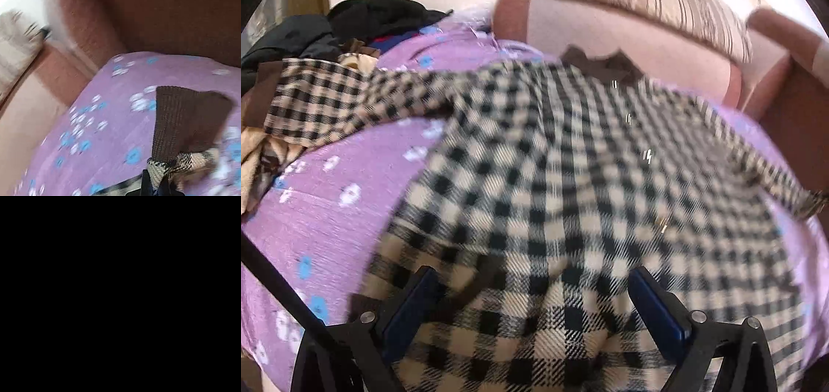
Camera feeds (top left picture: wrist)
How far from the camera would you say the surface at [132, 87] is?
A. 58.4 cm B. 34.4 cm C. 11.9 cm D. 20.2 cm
B
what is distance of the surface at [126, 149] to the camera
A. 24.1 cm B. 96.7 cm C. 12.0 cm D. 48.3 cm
A
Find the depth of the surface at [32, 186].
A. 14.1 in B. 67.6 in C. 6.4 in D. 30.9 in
A
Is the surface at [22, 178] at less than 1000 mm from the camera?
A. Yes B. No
A
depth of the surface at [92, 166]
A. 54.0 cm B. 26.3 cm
B
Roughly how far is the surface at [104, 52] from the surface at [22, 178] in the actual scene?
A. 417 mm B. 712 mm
A
